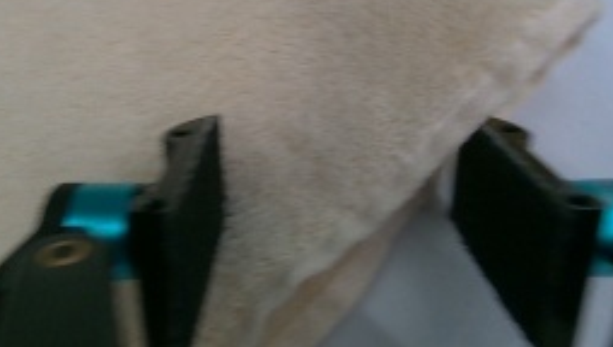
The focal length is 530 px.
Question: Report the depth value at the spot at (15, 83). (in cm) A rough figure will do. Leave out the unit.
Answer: 11

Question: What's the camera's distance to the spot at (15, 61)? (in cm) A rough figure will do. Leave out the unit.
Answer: 11

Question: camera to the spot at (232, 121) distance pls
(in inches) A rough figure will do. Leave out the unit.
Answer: 4

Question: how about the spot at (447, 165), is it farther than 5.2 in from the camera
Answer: no

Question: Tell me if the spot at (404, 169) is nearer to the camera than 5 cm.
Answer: no

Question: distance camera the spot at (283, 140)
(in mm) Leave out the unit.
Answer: 95

